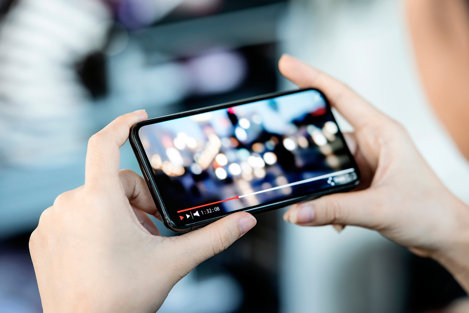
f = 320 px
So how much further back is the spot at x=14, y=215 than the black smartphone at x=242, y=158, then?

approx. 7.0 cm

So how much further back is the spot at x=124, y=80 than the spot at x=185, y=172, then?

approx. 10.4 cm

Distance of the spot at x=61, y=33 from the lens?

approx. 28.8 cm

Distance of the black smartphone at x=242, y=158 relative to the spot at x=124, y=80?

approx. 16.3 cm

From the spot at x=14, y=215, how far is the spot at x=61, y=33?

approx. 17.0 cm

